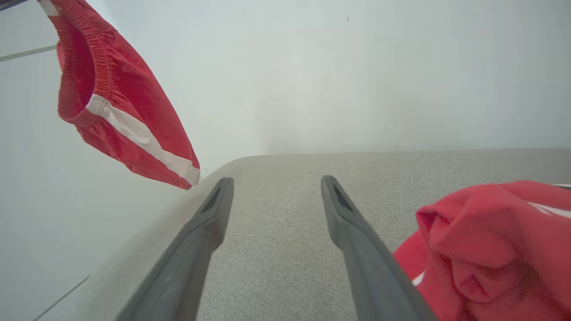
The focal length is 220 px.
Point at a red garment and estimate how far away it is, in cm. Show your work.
Location: (116, 105)
Edge pixels: (77, 129), (146, 65)
Apparent size = sqrt((146 - 77)**2 + (129 - 65)**2) = 94 px
Actual size ~ 13.6 cm
Distance = focal length * actual size / apparent size = 220 * 13.6 / 94 = 31.8 cm
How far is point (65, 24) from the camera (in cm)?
26.5
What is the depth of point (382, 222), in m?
0.26
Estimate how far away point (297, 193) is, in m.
0.37
